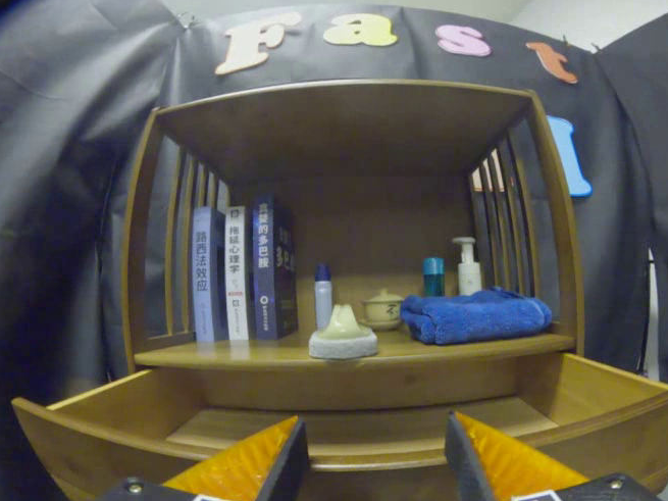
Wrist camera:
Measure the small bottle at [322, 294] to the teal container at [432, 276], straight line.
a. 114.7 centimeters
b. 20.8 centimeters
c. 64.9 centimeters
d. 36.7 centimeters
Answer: b.
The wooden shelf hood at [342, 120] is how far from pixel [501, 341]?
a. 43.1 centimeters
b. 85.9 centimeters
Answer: a.
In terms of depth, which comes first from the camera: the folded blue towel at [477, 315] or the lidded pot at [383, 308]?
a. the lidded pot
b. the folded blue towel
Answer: b.
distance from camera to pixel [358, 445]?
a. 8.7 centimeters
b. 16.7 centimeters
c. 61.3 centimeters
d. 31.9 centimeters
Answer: d.
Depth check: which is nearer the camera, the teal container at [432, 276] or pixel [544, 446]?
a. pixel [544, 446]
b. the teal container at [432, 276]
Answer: a.
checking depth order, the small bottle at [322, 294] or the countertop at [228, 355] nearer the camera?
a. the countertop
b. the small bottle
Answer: a.
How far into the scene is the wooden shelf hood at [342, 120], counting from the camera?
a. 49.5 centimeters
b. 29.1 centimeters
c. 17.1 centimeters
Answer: a.
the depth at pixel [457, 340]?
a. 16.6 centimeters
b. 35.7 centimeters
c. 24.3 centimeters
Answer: b.
